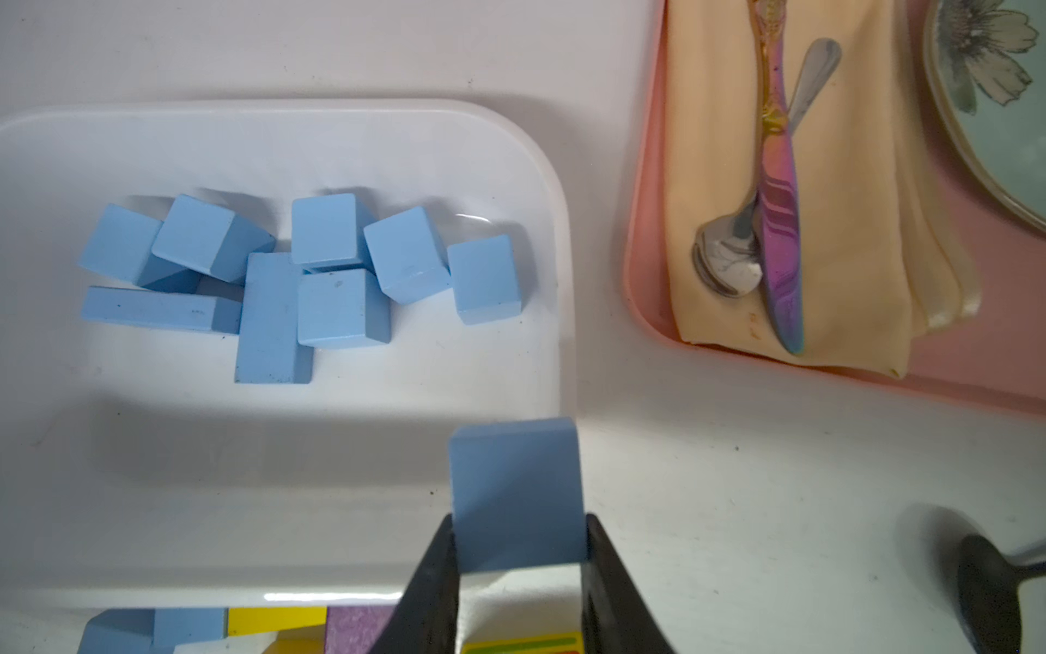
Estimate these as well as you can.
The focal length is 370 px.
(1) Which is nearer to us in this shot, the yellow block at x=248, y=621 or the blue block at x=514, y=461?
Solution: The blue block
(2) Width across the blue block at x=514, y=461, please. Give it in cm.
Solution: Around 3.0 centimetres
